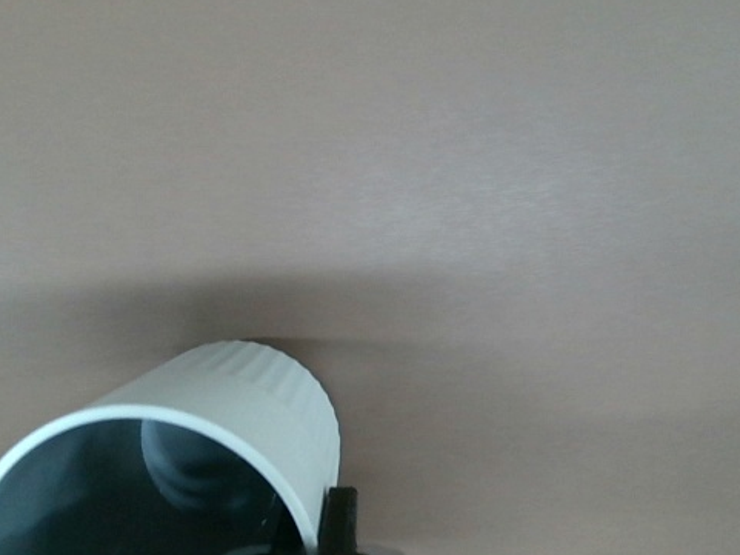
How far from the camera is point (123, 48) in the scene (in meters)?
0.21

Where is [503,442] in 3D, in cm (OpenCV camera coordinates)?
(4.9, 6.1, 21.7)

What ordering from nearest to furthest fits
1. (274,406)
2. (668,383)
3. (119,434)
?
(274,406) < (119,434) < (668,383)

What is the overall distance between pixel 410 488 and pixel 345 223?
0.10m

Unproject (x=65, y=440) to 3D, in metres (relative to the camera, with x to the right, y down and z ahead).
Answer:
(-0.084, 0.045, 0.161)

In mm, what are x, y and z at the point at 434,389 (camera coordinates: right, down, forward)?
(23, 41, 216)

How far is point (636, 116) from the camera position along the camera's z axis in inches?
8.40

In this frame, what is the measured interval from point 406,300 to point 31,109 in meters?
0.15

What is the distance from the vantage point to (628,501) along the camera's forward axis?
218 millimetres

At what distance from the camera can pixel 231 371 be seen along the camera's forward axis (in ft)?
0.56

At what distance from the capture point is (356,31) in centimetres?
21.2

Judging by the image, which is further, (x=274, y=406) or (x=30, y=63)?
(x=30, y=63)

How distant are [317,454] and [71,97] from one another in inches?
6.05

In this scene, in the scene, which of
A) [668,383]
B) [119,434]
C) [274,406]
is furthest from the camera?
[668,383]

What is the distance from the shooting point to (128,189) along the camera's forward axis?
0.21m

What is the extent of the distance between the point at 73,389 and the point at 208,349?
2.27 inches

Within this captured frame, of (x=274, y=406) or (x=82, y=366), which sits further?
(x=82, y=366)

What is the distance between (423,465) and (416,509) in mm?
17

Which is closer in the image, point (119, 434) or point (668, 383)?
point (119, 434)

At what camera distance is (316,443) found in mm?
167

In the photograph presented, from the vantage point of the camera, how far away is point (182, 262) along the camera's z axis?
0.701 ft

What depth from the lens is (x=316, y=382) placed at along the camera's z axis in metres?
0.21

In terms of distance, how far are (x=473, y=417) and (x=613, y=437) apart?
0.05 meters
